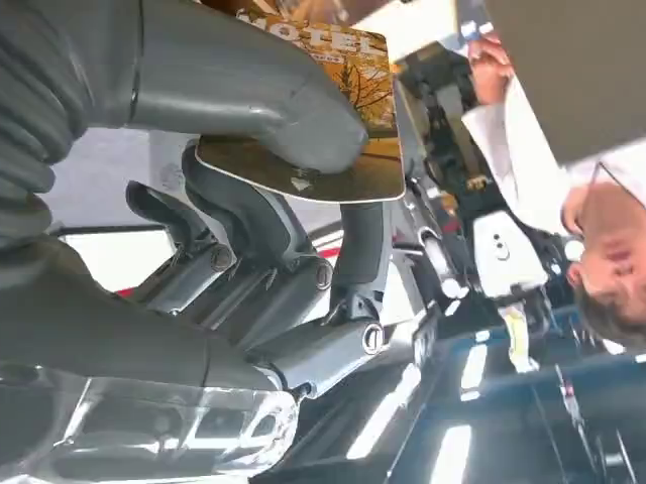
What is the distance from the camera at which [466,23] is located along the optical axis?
1.771 feet

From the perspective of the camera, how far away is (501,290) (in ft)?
6.542

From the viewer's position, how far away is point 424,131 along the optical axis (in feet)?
7.509

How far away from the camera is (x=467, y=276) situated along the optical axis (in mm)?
2207

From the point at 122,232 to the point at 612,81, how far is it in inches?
121.87

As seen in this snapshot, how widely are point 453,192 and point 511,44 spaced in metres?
1.947

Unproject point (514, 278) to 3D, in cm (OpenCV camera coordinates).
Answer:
(88.0, 17.0, 195.5)

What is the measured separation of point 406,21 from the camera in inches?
19.69

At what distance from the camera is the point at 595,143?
0.251 metres

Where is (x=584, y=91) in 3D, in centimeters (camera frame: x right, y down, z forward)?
(16.3, -9.4, 26.1)

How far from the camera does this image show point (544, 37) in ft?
0.926

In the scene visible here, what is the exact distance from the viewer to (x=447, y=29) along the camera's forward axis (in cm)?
54.5

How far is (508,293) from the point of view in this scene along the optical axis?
2.002 m

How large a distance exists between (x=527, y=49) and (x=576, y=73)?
0.123ft

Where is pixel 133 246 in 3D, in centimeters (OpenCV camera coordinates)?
(-126.0, 3.1, 299.0)
